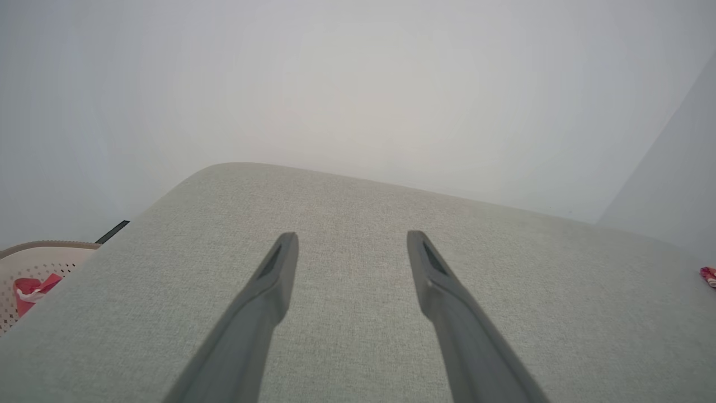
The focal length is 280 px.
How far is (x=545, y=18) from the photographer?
0.524 m

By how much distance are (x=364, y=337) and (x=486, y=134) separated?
57.8cm

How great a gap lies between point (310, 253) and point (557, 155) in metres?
0.687

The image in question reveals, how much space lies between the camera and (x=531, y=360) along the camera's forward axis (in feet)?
0.801

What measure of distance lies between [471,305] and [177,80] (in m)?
0.751

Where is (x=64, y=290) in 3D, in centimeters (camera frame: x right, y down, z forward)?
(-27.0, 9.0, 24.0)

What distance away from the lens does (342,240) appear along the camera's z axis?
338 mm

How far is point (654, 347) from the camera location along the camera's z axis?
27.1 centimetres

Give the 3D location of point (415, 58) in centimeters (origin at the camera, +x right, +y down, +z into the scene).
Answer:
(12.4, -28.3, 57.4)

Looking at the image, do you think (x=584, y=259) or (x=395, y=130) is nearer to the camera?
(x=584, y=259)

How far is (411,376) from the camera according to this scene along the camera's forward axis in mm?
221

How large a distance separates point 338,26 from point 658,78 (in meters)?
0.718

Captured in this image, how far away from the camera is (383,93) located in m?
0.610

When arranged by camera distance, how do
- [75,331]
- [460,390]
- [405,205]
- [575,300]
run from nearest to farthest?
[460,390] < [75,331] < [575,300] < [405,205]

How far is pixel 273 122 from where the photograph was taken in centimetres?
64.8

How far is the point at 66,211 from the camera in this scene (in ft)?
2.210

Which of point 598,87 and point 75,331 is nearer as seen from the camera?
point 75,331

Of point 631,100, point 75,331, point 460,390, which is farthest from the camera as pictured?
point 631,100

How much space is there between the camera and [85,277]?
0.253 meters

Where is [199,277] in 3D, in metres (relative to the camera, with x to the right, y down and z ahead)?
(-0.152, 0.082, 0.265)

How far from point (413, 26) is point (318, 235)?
463mm

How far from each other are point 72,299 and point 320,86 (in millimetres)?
528

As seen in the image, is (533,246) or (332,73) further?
(332,73)
